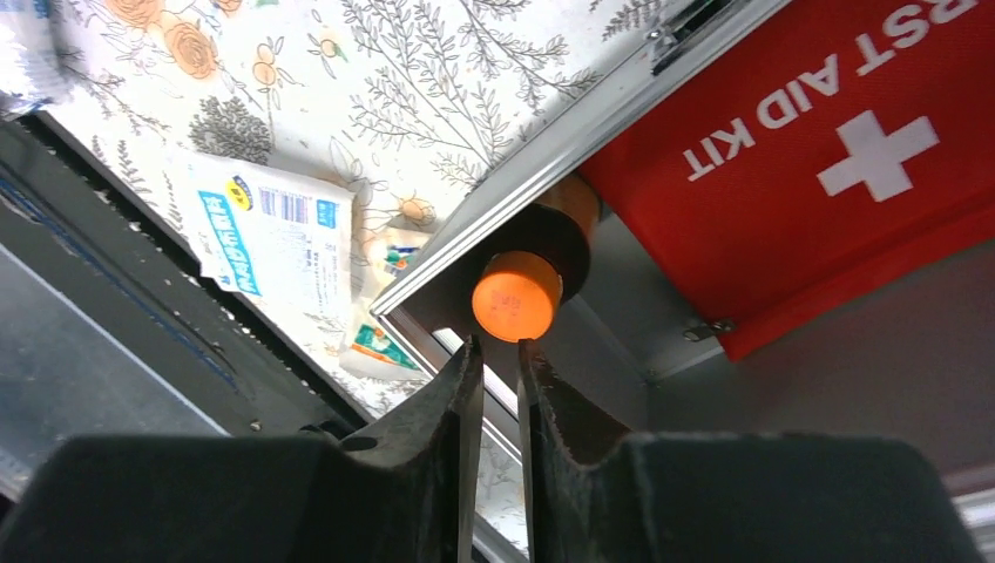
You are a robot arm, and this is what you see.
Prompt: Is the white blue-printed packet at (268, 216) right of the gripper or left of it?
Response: left

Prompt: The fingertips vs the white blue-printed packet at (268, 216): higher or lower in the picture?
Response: lower

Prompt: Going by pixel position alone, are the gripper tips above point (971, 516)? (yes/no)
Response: yes

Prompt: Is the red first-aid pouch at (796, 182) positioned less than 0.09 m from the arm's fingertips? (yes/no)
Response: no

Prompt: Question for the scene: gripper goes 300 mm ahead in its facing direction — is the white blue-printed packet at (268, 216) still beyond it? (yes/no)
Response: no

